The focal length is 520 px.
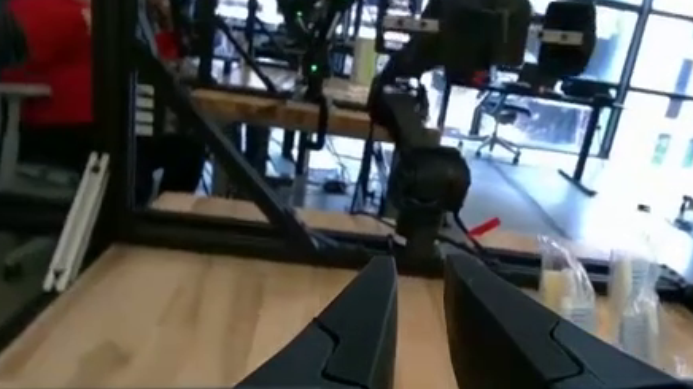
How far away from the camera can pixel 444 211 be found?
628mm

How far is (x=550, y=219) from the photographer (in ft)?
10.539

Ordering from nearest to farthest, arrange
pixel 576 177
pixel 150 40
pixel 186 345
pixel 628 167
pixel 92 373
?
1. pixel 92 373
2. pixel 186 345
3. pixel 150 40
4. pixel 576 177
5. pixel 628 167

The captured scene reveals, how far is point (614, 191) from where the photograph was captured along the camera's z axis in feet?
12.993

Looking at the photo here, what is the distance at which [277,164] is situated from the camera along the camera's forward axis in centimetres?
298.9

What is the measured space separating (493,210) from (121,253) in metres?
2.894

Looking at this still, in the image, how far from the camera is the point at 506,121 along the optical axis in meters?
4.290

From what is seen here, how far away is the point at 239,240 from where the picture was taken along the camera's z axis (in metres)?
0.631

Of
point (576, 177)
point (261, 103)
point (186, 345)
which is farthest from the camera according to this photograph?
point (576, 177)

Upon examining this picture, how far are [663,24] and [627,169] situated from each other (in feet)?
4.171

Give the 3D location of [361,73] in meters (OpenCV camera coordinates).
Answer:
(0.073, -0.548, 2.351)

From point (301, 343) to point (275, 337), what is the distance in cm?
43.3

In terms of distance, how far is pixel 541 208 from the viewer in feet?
11.101

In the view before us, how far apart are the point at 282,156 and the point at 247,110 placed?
145.2cm

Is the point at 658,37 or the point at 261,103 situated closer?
the point at 261,103

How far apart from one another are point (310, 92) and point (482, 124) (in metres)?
2.929

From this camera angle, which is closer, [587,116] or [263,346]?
[263,346]

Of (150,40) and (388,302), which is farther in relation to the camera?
(150,40)

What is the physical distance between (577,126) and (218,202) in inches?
164.28

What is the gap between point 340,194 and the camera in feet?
8.989

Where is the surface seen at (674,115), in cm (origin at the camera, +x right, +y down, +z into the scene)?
(292.3, -70.8, 439.3)

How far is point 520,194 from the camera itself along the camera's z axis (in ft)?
11.859

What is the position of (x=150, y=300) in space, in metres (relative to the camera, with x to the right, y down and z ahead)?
(-0.189, 0.103, 0.514)
